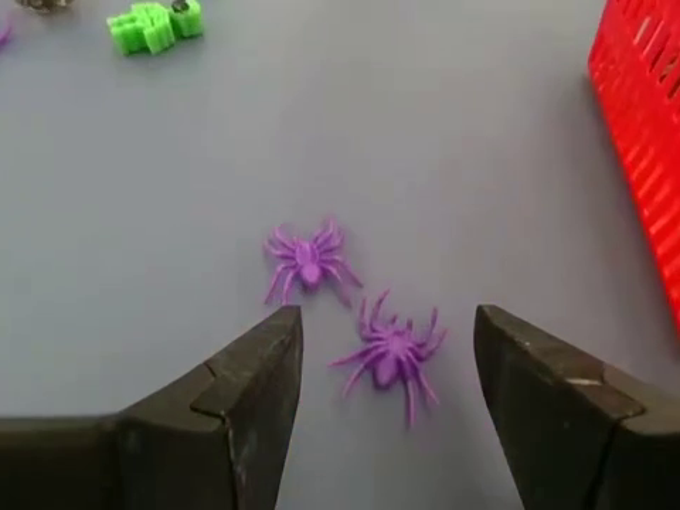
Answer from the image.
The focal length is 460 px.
Input: Quick one: point (x=301, y=81) nearer the lens than point (x=500, y=245)?
(a) Yes
(b) No
Output: b
Input: Measure how far point (x=424, y=177) and point (x=500, y=245) are from each other.
(a) 2.2 cm
(b) 3.4 cm
Output: b
Input: Next: point (x=446, y=148) or point (x=404, y=293), which is closer to the camera?
(a) point (x=404, y=293)
(b) point (x=446, y=148)
Output: a
